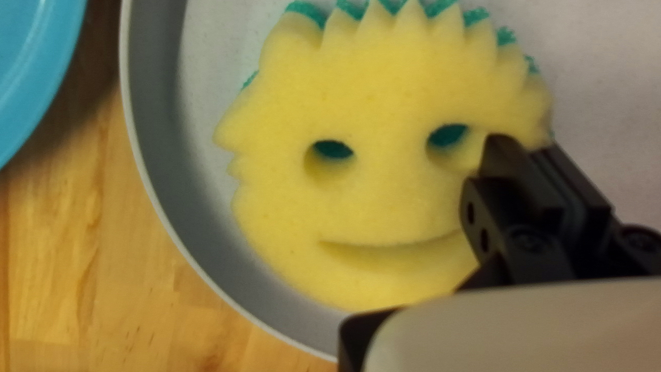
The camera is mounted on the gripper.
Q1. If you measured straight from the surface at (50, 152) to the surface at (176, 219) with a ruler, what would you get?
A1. 5.5 centimeters

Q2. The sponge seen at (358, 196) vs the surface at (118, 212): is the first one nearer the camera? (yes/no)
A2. yes

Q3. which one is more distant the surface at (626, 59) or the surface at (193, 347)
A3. the surface at (193, 347)

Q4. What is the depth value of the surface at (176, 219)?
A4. 18.4 centimeters

